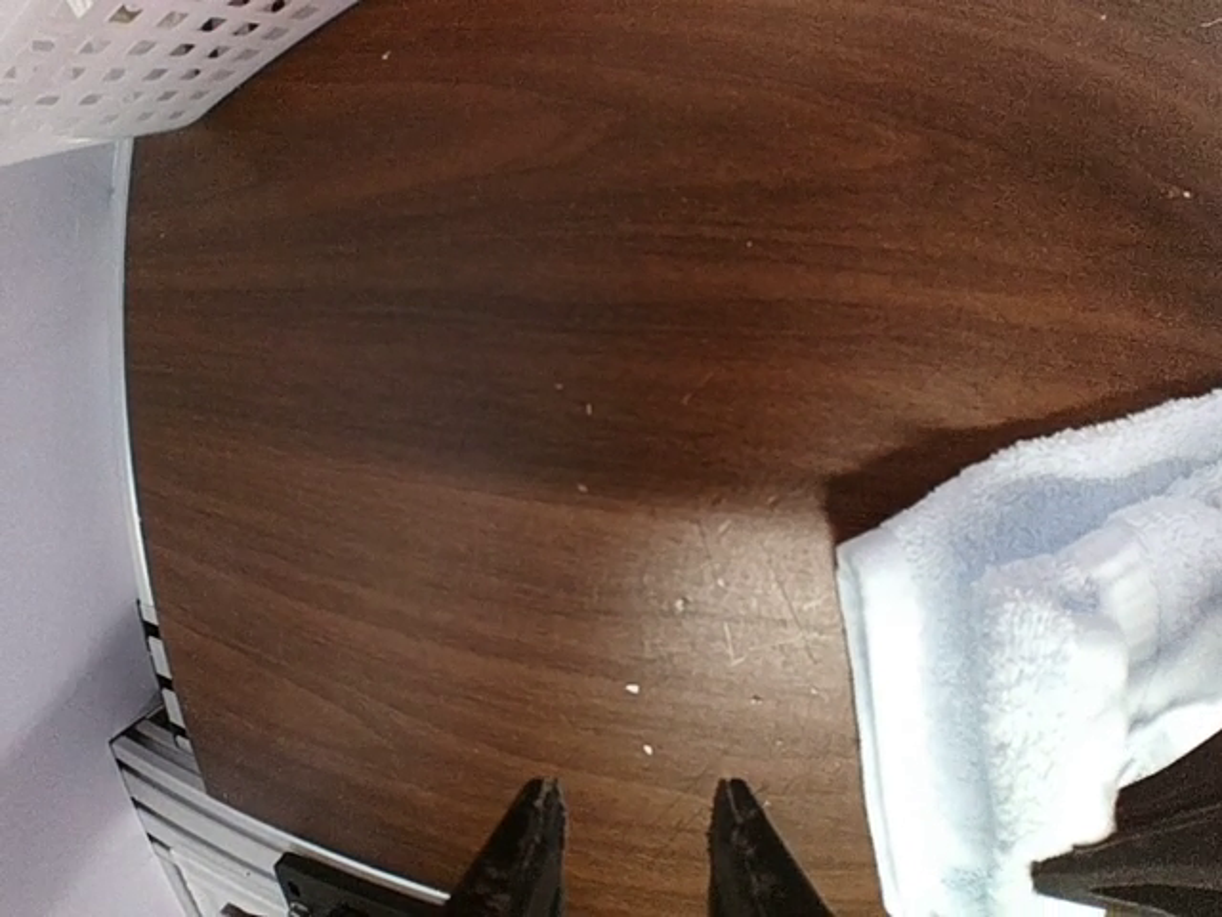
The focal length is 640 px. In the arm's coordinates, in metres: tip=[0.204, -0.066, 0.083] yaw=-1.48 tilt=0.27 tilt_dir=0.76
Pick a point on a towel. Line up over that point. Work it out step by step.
Towel: pixel (1033, 612)
Going straight down, the gripper lands at: (683, 615)
Offset right in the picture ≈ 0.073 m
Offset up in the picture ≈ 0.023 m
Picture right, in the arm's axes = (cos(yaw), sin(yaw)) = (cos(-1.48), sin(-1.48)) = (0.091, -0.996)
Picture up, in the arm's axes = (-sin(yaw), cos(yaw)) = (0.996, 0.091)
Move = offset right × picture right + offset up × picture up = 0.073 × (0.091, -0.996) + 0.023 × (0.996, 0.091) = (0.030, -0.071) m
Target = tip + move = (0.204, -0.066) + (0.030, -0.071) = (0.234, -0.137) m
Distance to move = √(0.030² + (-0.071)²) = 0.077 m
Lined up before moving (within 0.02 m)? 0.077 ≥ 0.02, so no
